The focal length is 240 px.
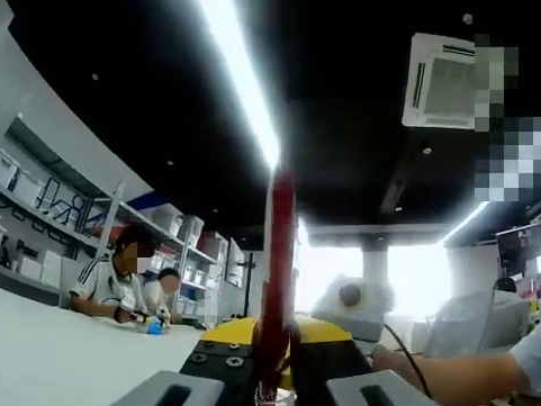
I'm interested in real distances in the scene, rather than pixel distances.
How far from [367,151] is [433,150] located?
797 mm

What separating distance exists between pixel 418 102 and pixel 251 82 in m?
1.324

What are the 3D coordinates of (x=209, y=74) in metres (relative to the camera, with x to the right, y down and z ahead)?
(-0.527, -1.083, 1.759)

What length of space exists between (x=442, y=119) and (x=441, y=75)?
45.3 cm

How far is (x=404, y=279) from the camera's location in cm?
434.0

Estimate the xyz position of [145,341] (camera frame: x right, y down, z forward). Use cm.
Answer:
(-53.7, 57.4, 77.4)

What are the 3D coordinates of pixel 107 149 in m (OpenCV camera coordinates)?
(-2.162, -0.718, 2.539)

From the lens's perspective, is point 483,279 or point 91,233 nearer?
point 91,233

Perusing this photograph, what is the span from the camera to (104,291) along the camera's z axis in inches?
38.72

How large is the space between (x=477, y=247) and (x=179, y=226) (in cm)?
637.6

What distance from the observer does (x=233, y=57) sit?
1405 mm

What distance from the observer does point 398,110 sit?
1829 mm

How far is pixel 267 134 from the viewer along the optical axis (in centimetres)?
209.2

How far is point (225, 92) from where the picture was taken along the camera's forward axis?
6.363 ft

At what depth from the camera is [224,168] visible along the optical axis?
9.697ft

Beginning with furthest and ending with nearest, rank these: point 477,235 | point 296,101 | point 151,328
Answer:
point 477,235
point 296,101
point 151,328

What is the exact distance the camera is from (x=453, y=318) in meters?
0.698

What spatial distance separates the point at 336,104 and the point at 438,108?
2.964ft

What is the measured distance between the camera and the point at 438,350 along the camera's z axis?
685 millimetres

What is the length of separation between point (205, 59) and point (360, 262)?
474.5cm

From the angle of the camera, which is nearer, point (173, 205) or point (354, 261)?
point (173, 205)

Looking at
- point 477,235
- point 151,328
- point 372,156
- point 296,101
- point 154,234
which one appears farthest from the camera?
point 477,235

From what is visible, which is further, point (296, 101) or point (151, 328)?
point (296, 101)
